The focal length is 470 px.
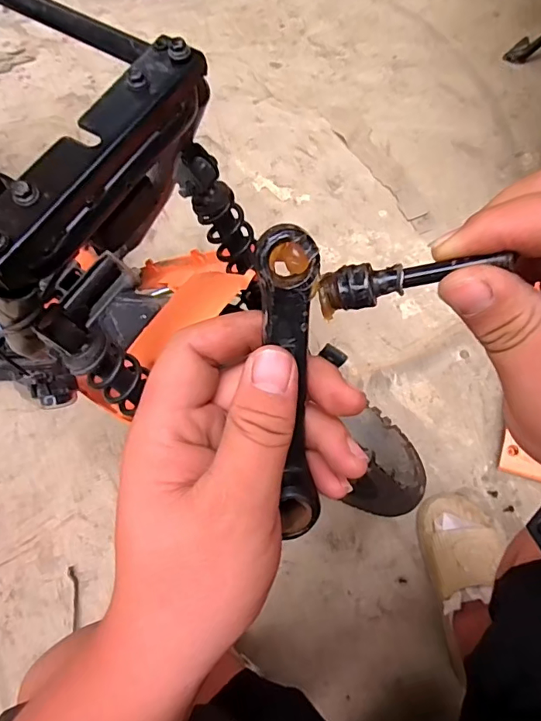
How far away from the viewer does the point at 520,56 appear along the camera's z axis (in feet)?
4.114

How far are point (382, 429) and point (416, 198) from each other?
31.24 inches

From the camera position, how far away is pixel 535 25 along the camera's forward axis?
1.338 meters

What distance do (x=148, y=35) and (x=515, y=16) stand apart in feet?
3.544

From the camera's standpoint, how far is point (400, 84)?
1288 millimetres

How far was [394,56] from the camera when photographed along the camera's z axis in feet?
4.396

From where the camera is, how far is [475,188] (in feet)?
3.670

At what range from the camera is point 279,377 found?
0.168m

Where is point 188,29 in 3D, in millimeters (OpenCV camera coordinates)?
(-243, -992, 1469)

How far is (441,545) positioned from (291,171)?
900 millimetres

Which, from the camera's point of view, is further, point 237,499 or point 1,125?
point 1,125

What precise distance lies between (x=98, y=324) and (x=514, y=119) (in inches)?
45.66

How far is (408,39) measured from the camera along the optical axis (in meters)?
1.362

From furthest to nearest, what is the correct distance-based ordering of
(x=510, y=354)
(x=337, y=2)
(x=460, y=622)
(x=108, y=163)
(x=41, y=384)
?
1. (x=337, y=2)
2. (x=460, y=622)
3. (x=41, y=384)
4. (x=108, y=163)
5. (x=510, y=354)

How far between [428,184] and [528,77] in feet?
1.566

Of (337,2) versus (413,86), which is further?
(337,2)

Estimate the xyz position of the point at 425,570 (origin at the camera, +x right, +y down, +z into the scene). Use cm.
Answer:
(25.4, 34.4, 74.5)

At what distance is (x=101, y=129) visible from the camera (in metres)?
0.316

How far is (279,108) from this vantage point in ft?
4.174

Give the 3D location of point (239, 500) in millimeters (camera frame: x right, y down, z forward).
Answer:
(-10, 47, 158)

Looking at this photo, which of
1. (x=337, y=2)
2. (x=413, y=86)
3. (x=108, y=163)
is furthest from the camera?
(x=337, y=2)

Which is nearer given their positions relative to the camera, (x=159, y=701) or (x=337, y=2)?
(x=159, y=701)

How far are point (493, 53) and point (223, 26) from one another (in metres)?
0.785
